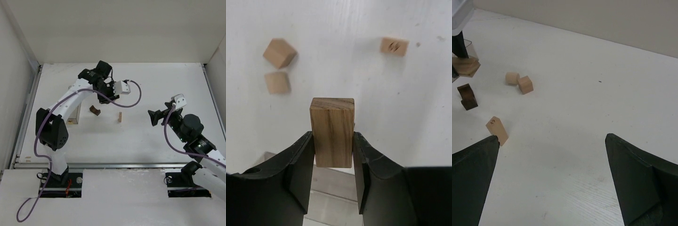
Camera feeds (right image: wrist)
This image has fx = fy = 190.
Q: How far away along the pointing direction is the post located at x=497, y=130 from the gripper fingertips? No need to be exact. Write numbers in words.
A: thirteen centimetres
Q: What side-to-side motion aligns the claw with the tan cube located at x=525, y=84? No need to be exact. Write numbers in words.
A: seven centimetres left
